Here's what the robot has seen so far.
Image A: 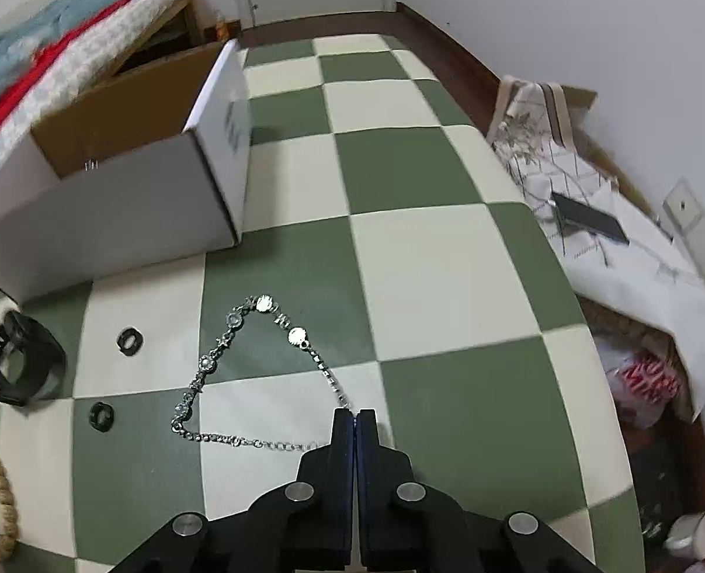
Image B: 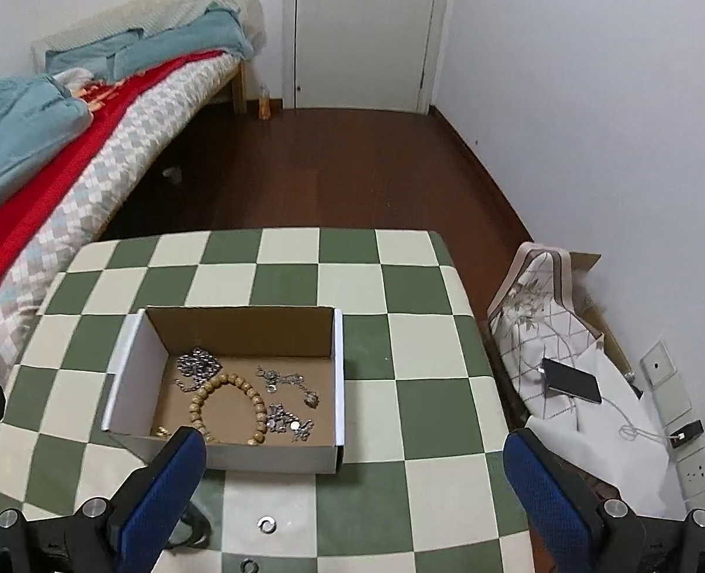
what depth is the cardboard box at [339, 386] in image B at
0.248 m
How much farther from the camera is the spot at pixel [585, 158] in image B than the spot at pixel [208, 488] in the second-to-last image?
0.723 m
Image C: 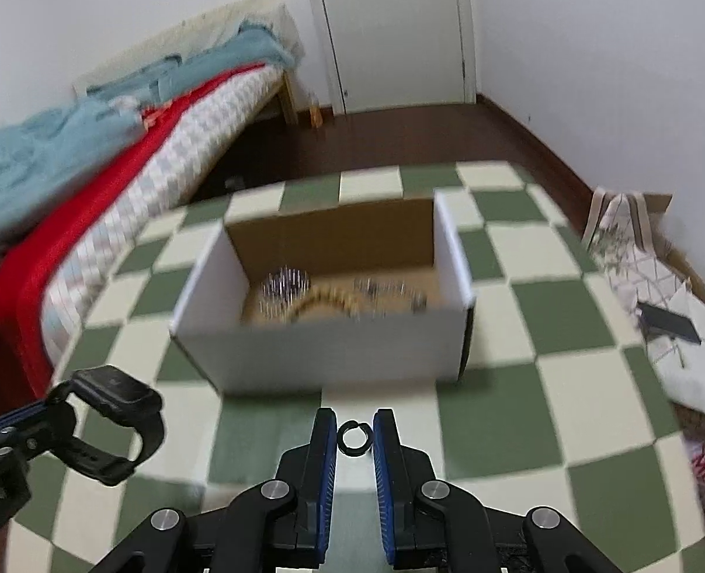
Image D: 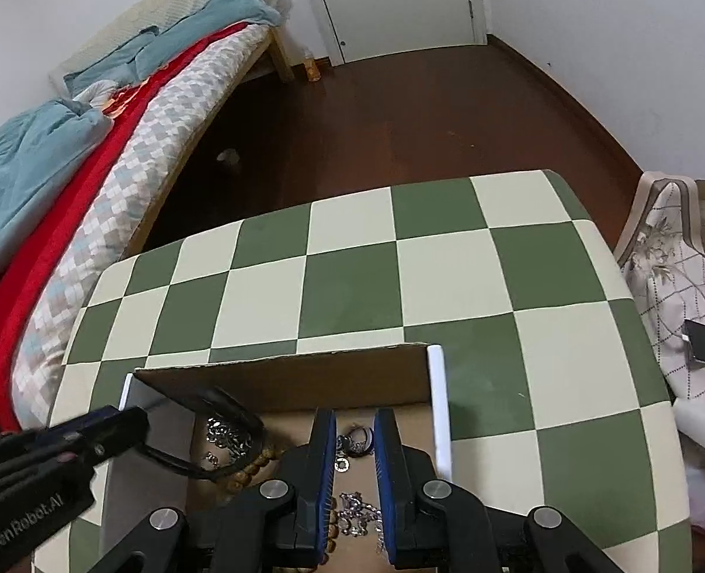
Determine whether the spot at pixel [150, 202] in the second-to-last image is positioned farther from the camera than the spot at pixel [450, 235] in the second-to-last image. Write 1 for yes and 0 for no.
1
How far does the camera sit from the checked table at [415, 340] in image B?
0.371 m
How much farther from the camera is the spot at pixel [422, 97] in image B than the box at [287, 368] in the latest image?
1.952 m
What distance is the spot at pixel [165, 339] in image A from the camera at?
0.151 m
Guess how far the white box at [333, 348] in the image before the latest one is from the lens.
0.208 m
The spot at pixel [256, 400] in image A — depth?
0.135 m
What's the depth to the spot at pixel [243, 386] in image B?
0.315 m
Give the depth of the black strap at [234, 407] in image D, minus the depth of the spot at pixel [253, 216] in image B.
-1.076 m
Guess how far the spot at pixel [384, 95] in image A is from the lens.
0.260 m
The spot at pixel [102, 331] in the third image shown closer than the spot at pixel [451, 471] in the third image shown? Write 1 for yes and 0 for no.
0
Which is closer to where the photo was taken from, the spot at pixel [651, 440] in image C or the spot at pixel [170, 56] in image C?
the spot at pixel [651, 440] in image C
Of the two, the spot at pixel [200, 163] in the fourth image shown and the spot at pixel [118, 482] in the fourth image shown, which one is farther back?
the spot at pixel [200, 163] in the fourth image shown
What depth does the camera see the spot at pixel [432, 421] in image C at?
0.211 m
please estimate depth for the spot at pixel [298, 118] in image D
1.513 m
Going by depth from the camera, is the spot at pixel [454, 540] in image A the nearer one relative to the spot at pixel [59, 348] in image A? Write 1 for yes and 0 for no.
1
